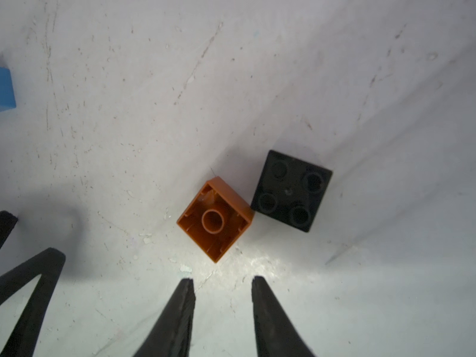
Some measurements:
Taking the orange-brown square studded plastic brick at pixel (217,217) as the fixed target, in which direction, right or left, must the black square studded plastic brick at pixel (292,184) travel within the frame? left
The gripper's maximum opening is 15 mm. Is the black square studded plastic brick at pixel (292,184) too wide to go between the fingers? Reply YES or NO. YES
